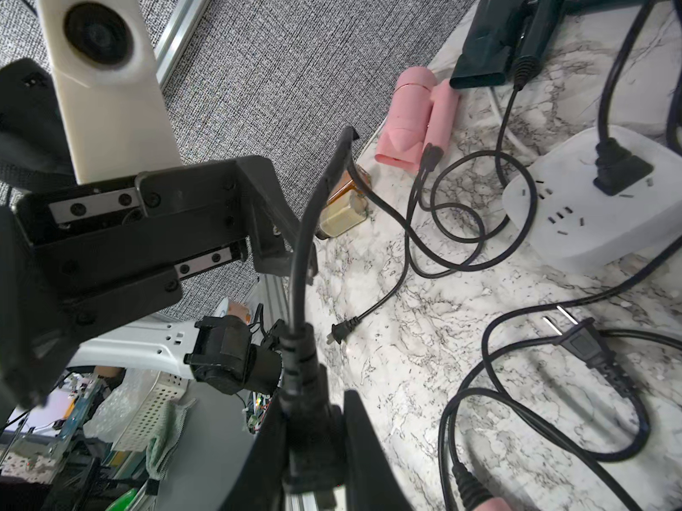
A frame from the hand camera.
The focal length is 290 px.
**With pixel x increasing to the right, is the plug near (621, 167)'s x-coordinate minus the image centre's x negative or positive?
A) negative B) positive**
B

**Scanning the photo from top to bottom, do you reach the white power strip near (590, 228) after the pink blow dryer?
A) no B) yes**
B

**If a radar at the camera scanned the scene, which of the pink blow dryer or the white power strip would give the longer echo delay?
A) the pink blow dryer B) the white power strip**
A

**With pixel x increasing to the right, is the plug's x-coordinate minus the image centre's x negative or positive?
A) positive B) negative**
A

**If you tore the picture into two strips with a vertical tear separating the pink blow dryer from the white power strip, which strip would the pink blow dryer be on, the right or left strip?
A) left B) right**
A

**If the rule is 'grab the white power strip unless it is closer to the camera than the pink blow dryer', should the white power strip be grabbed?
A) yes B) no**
B

